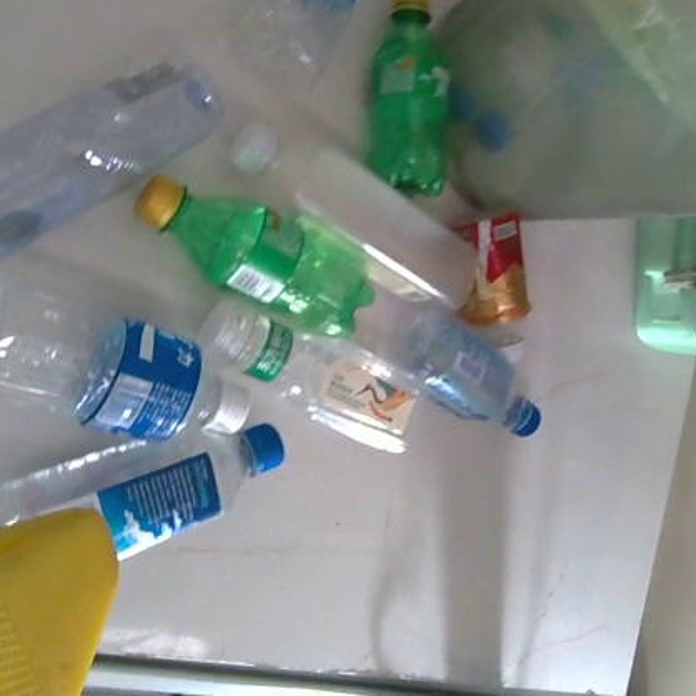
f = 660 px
> From the camera's view, which side of the gripper is the green bottle near (268,255) not on, right or left?
right
> Answer true or false: in the wrist camera view, the gripper is to the left of the white cap near (253,147).
false
